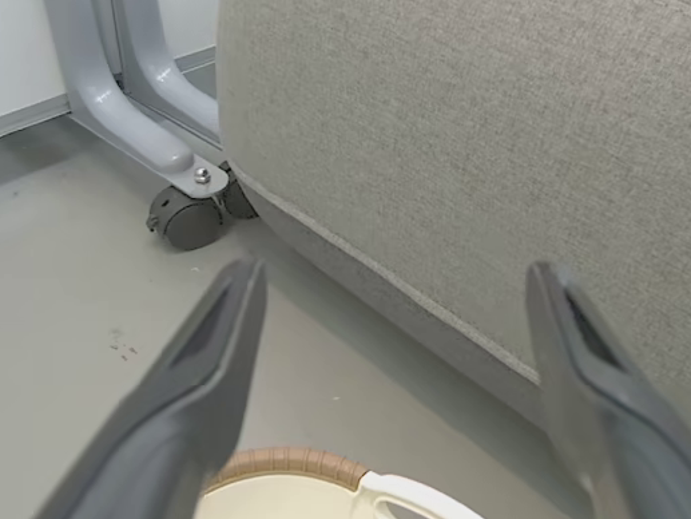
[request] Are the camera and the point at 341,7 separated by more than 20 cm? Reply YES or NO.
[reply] YES
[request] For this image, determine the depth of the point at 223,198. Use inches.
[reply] About 23.8 in
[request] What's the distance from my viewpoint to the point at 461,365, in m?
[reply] About 0.440 m
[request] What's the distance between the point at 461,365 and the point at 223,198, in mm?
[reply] About 282 mm
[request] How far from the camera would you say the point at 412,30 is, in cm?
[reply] About 33.3 cm
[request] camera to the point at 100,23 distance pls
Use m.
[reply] About 0.623 m
